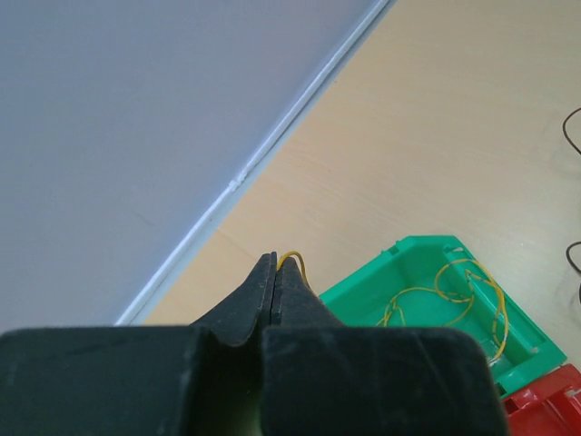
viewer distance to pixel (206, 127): 43 cm
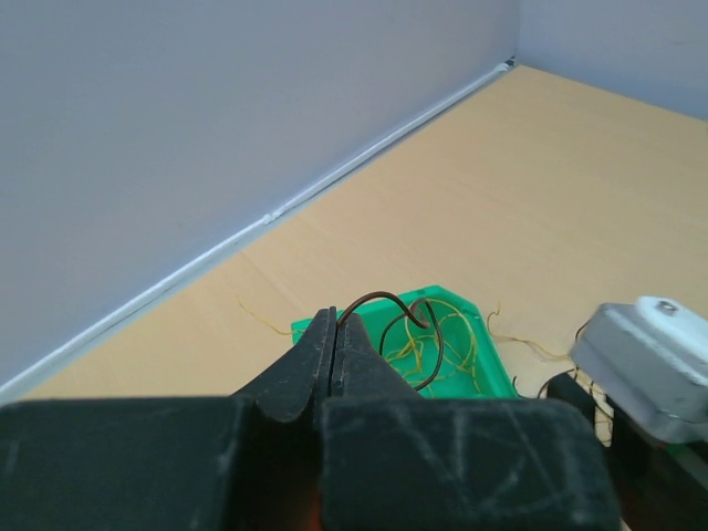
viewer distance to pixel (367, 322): 40 cm
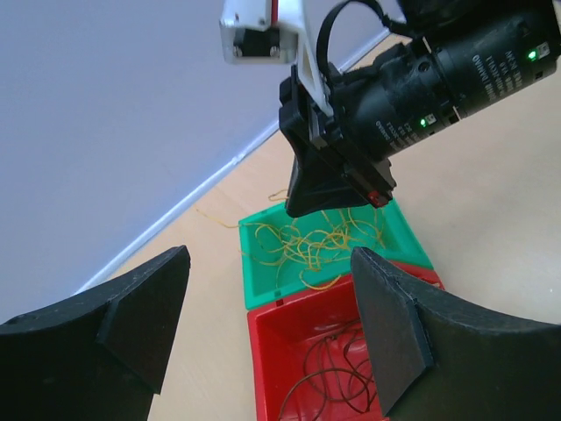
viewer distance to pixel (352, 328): 35 cm
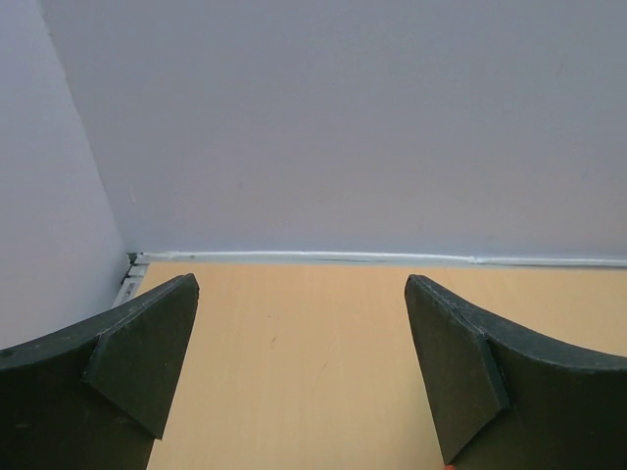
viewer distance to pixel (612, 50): 48 cm
